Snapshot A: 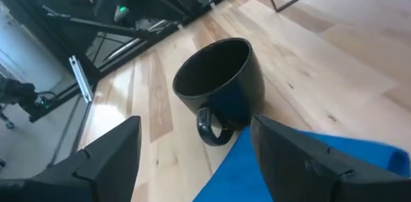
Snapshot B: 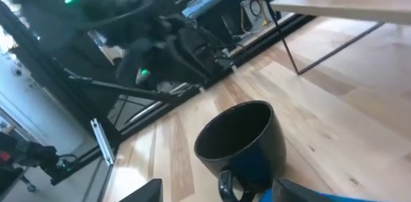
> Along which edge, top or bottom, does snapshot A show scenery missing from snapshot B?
bottom
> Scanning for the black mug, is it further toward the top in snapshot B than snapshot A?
no
